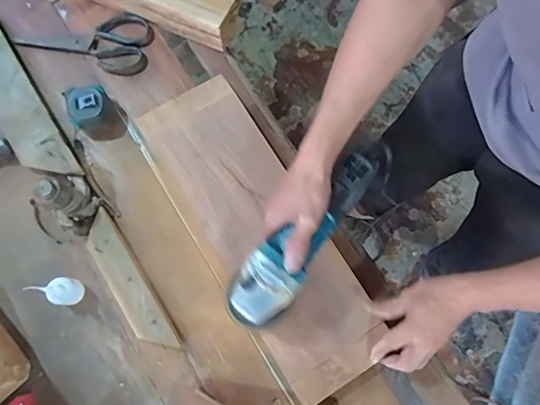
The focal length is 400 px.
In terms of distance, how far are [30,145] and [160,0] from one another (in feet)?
0.981

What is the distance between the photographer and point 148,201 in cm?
62.3

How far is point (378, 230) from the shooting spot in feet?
4.370

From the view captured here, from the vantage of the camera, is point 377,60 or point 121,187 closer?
point 377,60

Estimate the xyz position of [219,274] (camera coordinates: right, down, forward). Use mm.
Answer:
(-70, 100, 563)

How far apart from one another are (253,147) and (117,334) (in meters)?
0.335

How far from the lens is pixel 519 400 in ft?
3.899

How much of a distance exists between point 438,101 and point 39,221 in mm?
660

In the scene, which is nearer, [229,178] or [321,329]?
[321,329]

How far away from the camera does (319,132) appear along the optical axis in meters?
0.445

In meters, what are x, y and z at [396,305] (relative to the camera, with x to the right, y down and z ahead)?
(0.164, 0.134, 0.513)

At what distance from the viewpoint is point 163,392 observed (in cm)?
55.0

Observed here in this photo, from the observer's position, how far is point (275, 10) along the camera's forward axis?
151.9cm

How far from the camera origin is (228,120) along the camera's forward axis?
627 mm

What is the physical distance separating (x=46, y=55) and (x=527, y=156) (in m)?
0.733

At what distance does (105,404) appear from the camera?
21.46 inches

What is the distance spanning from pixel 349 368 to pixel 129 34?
628mm

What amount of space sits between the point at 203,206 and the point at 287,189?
172 millimetres

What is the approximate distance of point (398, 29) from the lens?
0.402m

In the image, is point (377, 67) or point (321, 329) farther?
point (321, 329)

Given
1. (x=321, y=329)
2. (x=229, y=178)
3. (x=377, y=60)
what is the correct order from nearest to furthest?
(x=377, y=60)
(x=321, y=329)
(x=229, y=178)

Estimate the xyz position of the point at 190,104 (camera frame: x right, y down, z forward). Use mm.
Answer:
(-124, -153, 637)

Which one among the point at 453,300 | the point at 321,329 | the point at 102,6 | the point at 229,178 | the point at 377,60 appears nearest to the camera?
the point at 377,60
